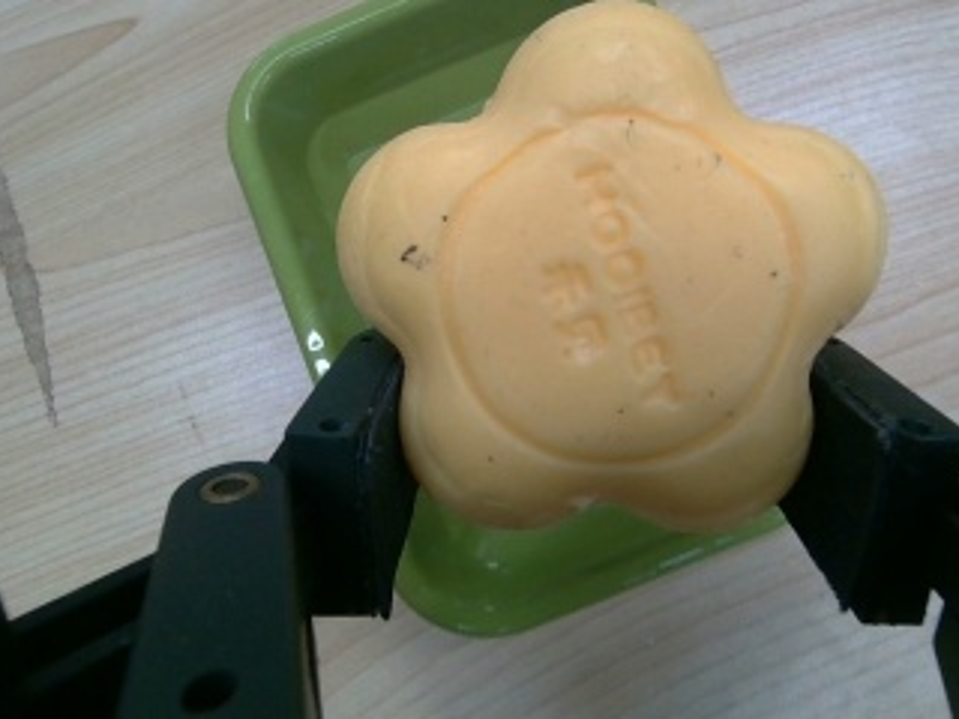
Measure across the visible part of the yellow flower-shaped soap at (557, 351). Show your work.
Physical size ≈ 5.3 cm
Endpoints: (442, 502), (739, 114)
Size in the image = sqrt((739 - 442)^2 + (502 - 114)^2) = 489 px
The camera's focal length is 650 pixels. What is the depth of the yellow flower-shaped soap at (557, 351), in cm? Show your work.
Depth = focal length * physical size / size in the image = 650 * 5.3 / 489 = 7.0 cm
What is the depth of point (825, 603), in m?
0.152
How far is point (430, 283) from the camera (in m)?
0.066
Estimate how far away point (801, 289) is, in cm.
6.6
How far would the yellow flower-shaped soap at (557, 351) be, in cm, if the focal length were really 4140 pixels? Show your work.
Depth = focal length * physical size / size in the image = 4140 * 5.3 / 489 = 44.9 cm
